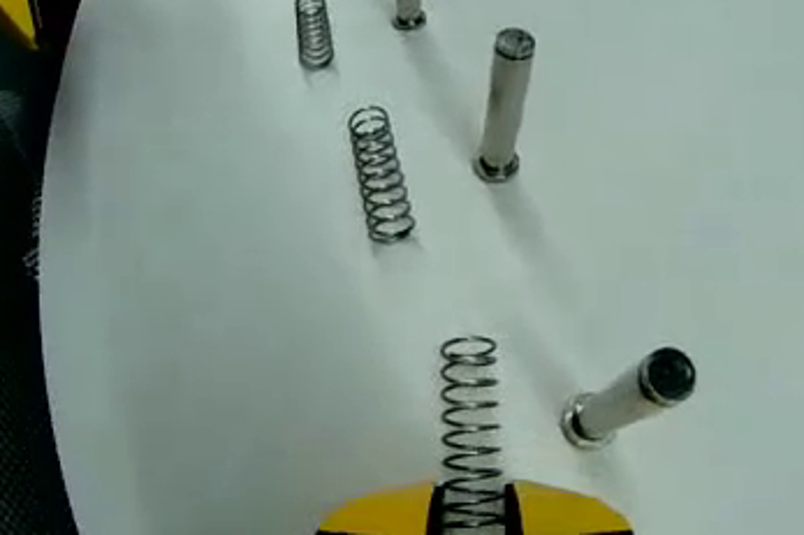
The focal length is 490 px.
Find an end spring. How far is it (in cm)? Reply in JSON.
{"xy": [469, 422], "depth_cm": 13.5}
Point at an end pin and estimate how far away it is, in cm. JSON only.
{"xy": [629, 399], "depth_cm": 9.4}
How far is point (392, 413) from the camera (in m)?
0.134
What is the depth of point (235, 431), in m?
0.127
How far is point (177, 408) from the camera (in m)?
0.128
